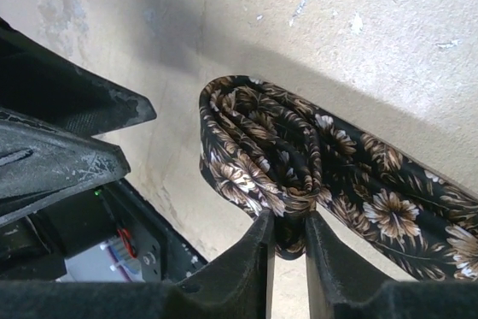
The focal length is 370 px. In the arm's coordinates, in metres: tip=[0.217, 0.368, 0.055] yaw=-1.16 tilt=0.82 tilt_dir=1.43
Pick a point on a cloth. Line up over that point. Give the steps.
Cloth: pixel (290, 160)
Going straight down, the gripper lands at: (337, 187)
Gap right in the image ≈ -0.011 m
Gap up in the image ≈ 0.018 m
Image right, in the arm's axes = (cos(yaw), sin(yaw)) = (cos(-1.16), sin(-1.16)) = (0.399, -0.917)
Image up, in the arm's axes = (-sin(yaw), cos(yaw)) = (0.917, 0.399)
Move = gap right * image right + gap up * image up = -0.011 * (0.399, -0.917) + 0.018 * (0.917, 0.399) = (0.012, 0.017) m
Target = tip + move = (0.217, 0.368) + (0.012, 0.017) = (0.229, 0.385) m
Distance to move = sqrt(0.012^2 + 0.017^2) = 0.021 m
Already lined up (within 0.02 m)? 0.021 >= 0.02, so no
